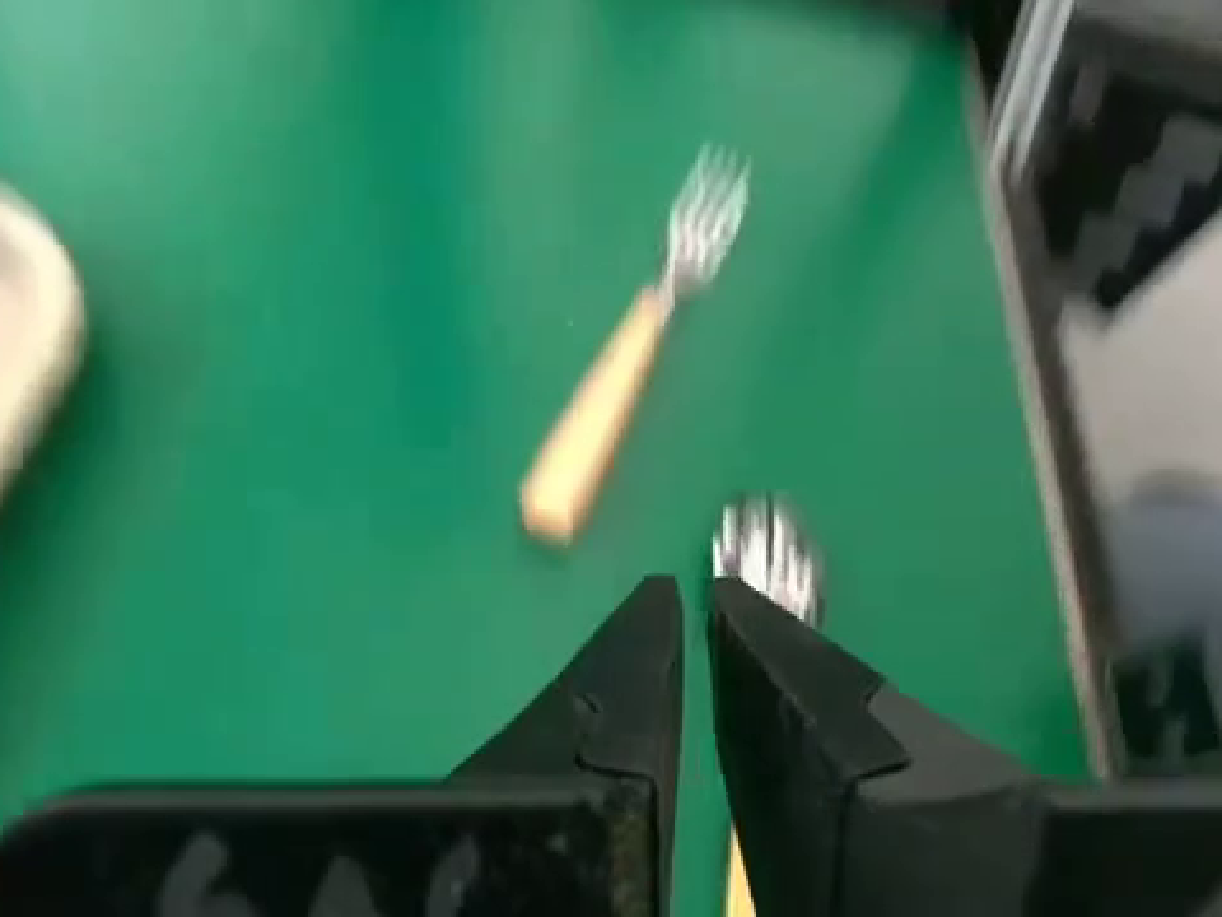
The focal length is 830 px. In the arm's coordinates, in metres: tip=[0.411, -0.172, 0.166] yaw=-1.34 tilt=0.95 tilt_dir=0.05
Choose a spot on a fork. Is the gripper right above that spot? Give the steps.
Fork: pixel (627, 383)
Where the gripper would land: (523, 829)
Gap right in the picture ~ 0.028 m
Gap up in the picture ~ 0.165 m
Picture right, in the arm's axes = (cos(yaw), sin(yaw)) = (cos(-1.34), sin(-1.34)) = (0.229, -0.973)
Picture up, in the arm's axes = (-sin(yaw), cos(yaw)) = (0.973, 0.229)
Move = gap right * picture right + gap up * picture up = 0.028 * (0.229, -0.973) + 0.165 * (0.973, 0.229) = (0.167, 0.011) m
Goal = tip + move = (0.411, -0.172) + (0.167, 0.011) = (0.578, -0.161) m
Distance to move = sqrt(0.167**2 + 0.011**2) = 0.167 m
Lined up (within 0.02 m)? 0.167 >= 0.02, so no
